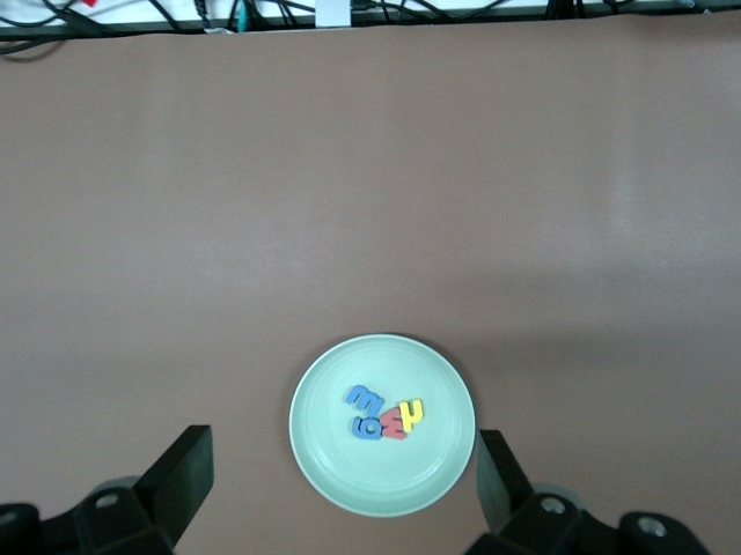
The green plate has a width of 0.199 m.
